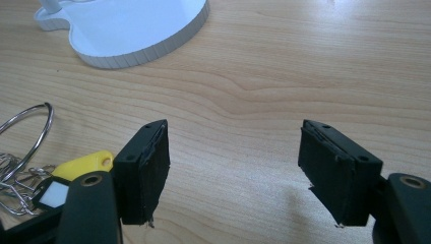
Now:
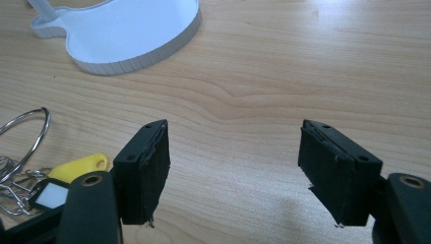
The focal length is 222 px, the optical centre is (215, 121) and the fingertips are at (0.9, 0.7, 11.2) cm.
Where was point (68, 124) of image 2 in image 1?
[72, 120]
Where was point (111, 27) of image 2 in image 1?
[115, 19]
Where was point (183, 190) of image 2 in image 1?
[193, 190]
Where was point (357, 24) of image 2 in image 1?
[377, 12]
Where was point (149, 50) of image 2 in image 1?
[154, 43]
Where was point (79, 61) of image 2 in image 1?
[83, 54]
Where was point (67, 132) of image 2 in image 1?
[71, 128]
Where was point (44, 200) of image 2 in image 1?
[48, 200]
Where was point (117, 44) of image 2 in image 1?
[121, 36]
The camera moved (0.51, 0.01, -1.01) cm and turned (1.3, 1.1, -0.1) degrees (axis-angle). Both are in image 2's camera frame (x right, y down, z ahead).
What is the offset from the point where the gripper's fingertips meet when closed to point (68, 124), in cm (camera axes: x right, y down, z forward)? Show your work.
Same point in image 1: (72, 120)
Lens distortion: small
With the camera's turn undone = (72, 120) rotated by (-1.3, -1.1, 0.1) degrees = (66, 125)
Shift in x = 66 - 68 = -2 px, too small to triangulate
Estimated depth ≈ 20.2 cm
Right of the camera = (x - centre x) · depth / focal length = (68 - 215) · 20.2 / 222 = -13.4 cm
Down from the camera = (y - centre y) · depth / focal length = (124 - 121) · 20.2 / 222 = 0.3 cm
From the fingertips = (right, down, depth) - fingertips = (-13.4, 0.3, 20.2) - (0.9, 0.7, 11.2) = (-14.3, -0.4, 9.0) cm
Between the fingers? no
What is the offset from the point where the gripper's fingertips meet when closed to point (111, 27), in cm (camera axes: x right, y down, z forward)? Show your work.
Same point in image 1: (115, 19)
Lens distortion: small
With the camera's turn undone = (115, 19) rotated by (-1.3, -1.1, 0.1) degrees = (111, 24)
Shift in y = 24 - 27 = -3 px, too small to triangulate
Estimated depth ≈ 27.0 cm
Right of the camera ≈ -12.8 cm
Down from the camera ≈ -11.5 cm
From the fingertips = (right, down, depth) - fingertips = (-12.8, -11.5, 27.0) - (0.9, 0.7, 11.2) = (-13.7, -12.2, 15.8) cm
Between the fingers? no
